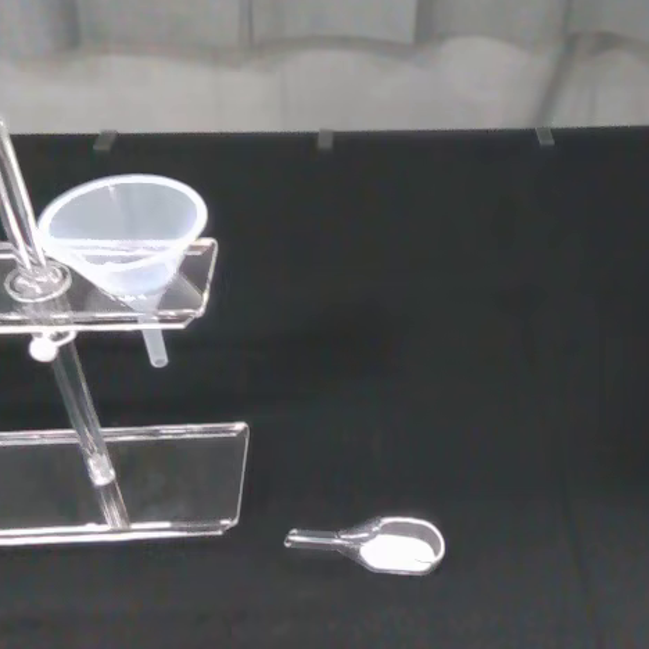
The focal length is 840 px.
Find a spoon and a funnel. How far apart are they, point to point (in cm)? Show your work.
Spoon: pixel (375, 544), depth ≈ 57.0 cm
Funnel: pixel (122, 236), depth ≈ 50.7 cm
Gap across the image ≈ 24.9 cm
Depth gap = 57.0 − 50.7 = 6.3 cm
Distance = √(gap across the image² + depth gap²) = √(24.9² + 6.3²) = 25.7 cm
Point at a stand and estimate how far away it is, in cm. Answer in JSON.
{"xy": [90, 474], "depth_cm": 61.2}
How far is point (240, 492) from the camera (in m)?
0.608
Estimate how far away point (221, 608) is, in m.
0.538
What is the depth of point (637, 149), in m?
1.018
